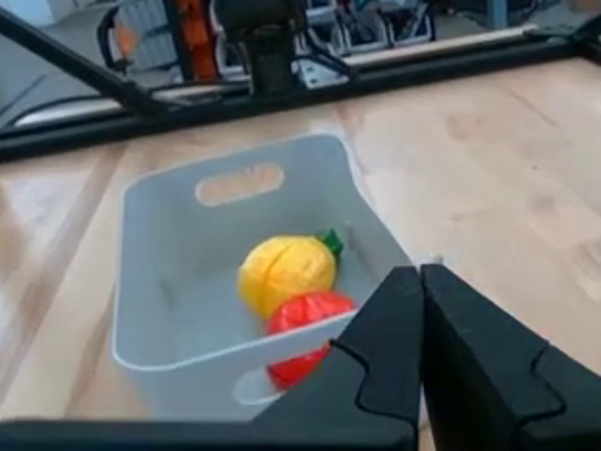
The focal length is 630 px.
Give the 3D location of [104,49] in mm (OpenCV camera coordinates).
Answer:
(-1060, -968, 3455)

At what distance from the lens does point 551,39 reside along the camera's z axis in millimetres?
705

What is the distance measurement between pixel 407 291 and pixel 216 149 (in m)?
0.560

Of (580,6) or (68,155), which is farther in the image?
(580,6)

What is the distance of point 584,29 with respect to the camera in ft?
2.244

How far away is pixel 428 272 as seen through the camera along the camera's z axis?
0.101 metres

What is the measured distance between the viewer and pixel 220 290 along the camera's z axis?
41.1 centimetres

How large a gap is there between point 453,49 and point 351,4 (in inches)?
56.18

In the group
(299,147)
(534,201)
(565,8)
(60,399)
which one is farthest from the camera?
(565,8)

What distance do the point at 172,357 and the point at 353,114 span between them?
1.254 ft

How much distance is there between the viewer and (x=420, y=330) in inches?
3.12

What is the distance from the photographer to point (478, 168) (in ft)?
1.636

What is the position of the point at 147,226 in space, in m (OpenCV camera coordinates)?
(-0.094, 0.000, 0.400)

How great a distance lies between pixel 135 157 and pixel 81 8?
14.946 ft

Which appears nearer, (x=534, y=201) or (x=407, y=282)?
(x=407, y=282)

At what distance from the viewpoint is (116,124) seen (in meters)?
0.705

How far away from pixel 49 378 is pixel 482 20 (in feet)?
8.333

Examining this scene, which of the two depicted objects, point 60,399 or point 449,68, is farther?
point 449,68

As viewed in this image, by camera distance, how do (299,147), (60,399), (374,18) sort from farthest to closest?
1. (374,18)
2. (299,147)
3. (60,399)

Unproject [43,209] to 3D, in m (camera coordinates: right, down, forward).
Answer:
(-0.228, -0.016, 0.578)

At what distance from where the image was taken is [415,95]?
26.67 inches

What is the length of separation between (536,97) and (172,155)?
376 mm

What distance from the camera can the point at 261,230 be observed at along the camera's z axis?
1.342 feet
